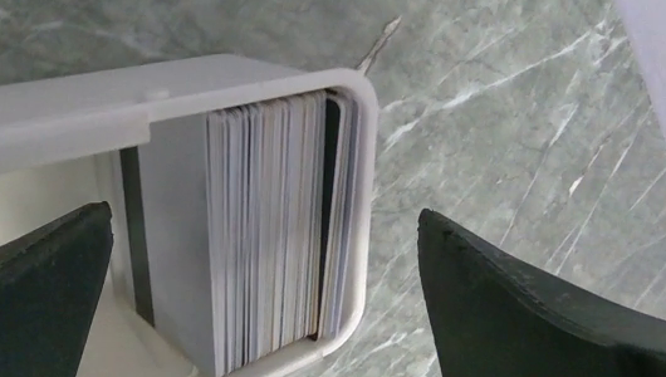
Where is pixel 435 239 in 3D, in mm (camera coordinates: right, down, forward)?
(24, 12, 134)

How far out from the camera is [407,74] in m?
0.25

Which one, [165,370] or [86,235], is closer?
[86,235]

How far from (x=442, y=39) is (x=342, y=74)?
0.12 metres

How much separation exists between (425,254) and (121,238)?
0.10 metres

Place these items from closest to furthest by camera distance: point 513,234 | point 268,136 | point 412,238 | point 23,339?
point 23,339 < point 268,136 < point 412,238 < point 513,234

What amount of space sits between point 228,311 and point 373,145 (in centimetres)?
6.5

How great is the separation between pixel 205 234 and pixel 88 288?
0.104ft

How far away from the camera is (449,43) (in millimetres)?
257

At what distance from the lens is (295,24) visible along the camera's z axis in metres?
0.20

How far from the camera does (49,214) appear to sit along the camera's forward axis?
6.64 inches

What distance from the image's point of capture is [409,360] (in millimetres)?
343

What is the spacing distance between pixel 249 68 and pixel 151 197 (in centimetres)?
4.9

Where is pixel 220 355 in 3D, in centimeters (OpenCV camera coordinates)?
(-3.4, 4.9, 16.2)

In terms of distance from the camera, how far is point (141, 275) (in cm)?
17.9

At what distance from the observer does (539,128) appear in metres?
0.33

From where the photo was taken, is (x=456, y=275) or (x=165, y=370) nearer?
(x=456, y=275)

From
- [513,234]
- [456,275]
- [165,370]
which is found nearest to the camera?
[456,275]

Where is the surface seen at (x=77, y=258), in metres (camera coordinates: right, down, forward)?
(-0.060, 0.016, 0.122)

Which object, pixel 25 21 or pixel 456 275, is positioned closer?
pixel 456 275

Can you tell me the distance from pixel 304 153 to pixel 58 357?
0.258ft

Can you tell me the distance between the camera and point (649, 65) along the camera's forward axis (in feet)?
1.25

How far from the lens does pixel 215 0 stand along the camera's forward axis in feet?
0.58
